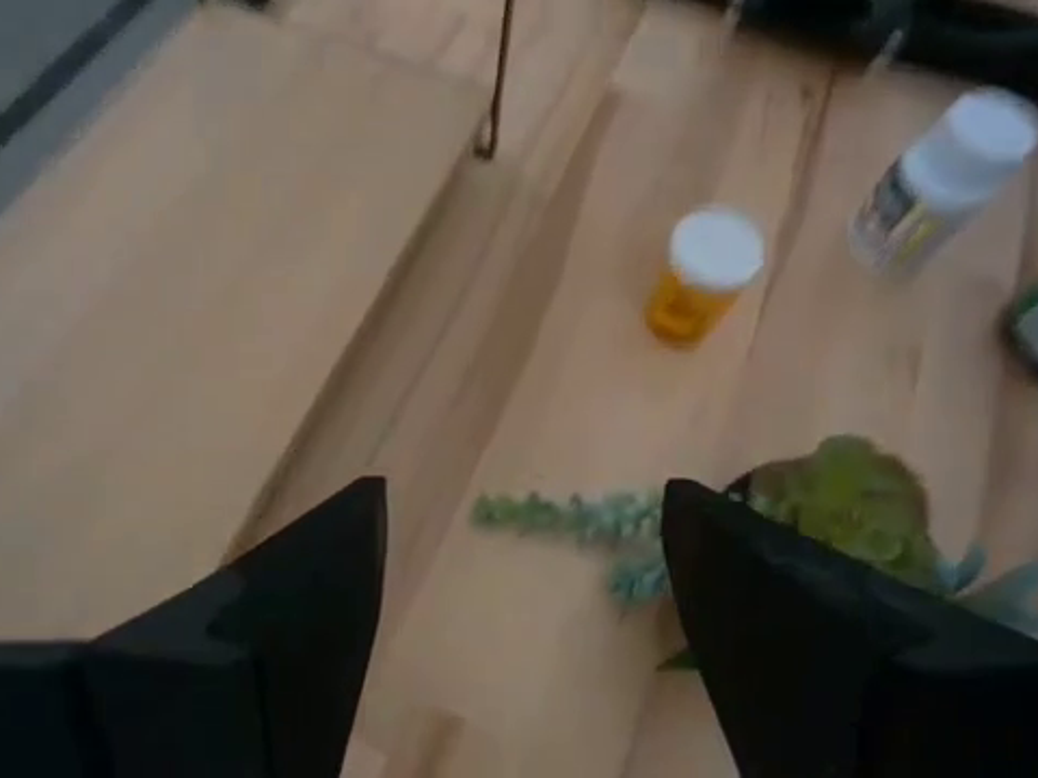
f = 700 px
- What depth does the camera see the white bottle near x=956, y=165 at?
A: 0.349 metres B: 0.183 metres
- A
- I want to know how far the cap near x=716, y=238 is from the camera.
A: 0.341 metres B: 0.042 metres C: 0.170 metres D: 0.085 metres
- A
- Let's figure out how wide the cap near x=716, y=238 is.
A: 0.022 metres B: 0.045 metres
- B
